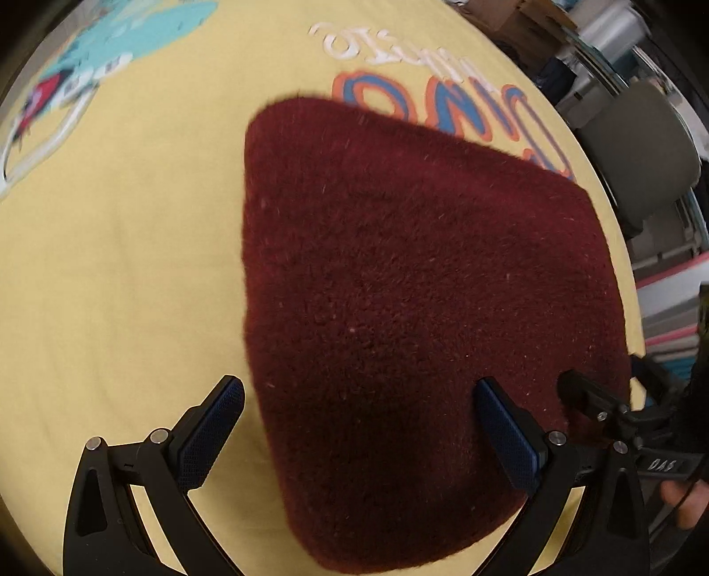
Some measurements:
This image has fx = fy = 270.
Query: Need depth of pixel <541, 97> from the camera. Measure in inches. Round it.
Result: 14
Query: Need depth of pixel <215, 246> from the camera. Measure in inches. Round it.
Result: 6
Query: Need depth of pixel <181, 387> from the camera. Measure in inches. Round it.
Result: 5
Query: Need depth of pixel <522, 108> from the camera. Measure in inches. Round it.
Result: 11
